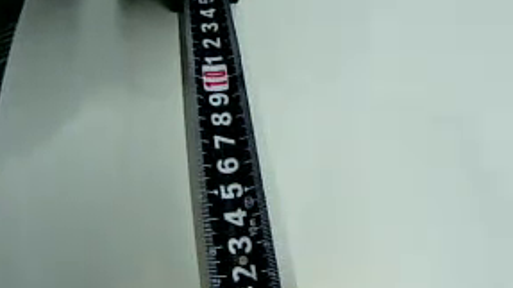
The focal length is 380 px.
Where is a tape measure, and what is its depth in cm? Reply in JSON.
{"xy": [236, 245], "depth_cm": 12.2}
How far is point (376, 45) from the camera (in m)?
0.175
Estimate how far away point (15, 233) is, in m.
0.141
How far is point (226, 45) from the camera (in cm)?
16.3
